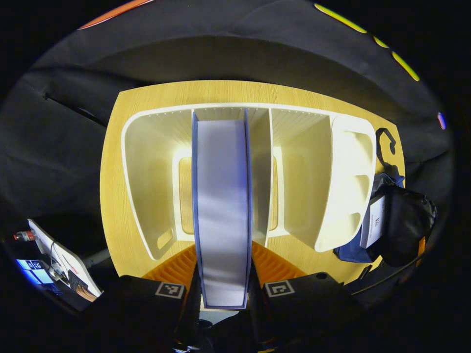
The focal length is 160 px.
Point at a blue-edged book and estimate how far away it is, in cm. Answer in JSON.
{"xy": [222, 211], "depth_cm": 10.6}
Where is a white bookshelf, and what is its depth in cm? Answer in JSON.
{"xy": [148, 162], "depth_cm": 19.8}
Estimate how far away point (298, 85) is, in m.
0.318
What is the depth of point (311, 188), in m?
0.217
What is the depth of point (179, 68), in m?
0.266
